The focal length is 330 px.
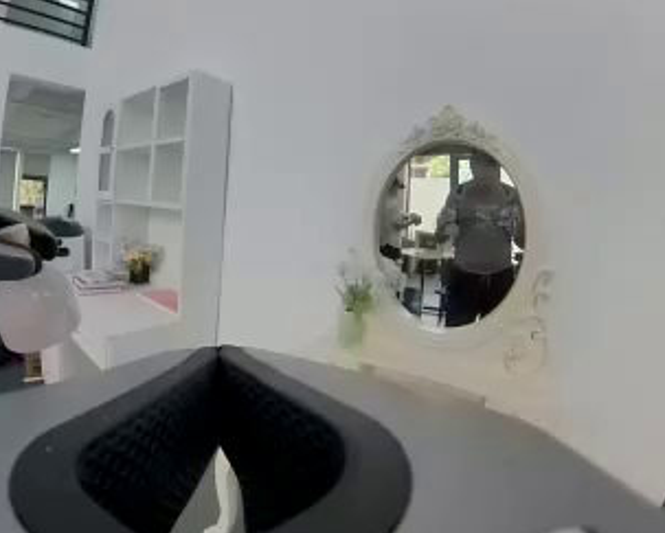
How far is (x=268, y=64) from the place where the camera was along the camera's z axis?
4.362 ft

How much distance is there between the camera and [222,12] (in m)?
1.403

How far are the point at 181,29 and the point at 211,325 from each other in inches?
70.78

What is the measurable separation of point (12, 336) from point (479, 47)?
132.2 centimetres

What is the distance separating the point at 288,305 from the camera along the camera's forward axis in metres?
1.445

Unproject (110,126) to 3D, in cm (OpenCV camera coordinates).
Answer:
(-133.5, -82.8, 159.9)

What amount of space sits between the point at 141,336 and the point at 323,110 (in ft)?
3.949

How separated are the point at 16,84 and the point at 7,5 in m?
0.828

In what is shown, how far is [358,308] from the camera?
1191mm

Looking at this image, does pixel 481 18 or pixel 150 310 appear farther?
pixel 150 310

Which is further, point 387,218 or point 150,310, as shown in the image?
point 150,310

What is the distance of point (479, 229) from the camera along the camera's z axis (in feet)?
3.528

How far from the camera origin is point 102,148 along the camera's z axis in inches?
65.17

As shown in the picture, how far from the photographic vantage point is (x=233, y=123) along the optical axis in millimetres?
1474

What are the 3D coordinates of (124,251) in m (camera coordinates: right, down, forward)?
(-1.223, -0.042, 1.742)

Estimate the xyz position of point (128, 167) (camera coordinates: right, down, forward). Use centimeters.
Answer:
(-113.0, -52.3, 156.7)

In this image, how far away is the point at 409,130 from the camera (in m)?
1.108

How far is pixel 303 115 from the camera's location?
1292 millimetres

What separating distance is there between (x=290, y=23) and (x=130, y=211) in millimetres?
1412

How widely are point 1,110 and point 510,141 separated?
3.447 m

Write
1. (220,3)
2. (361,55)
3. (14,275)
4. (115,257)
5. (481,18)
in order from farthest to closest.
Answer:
(115,257) > (220,3) > (361,55) > (481,18) > (14,275)

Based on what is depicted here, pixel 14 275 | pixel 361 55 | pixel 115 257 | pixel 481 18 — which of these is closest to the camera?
pixel 14 275

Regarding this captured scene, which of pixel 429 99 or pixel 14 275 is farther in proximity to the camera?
pixel 429 99
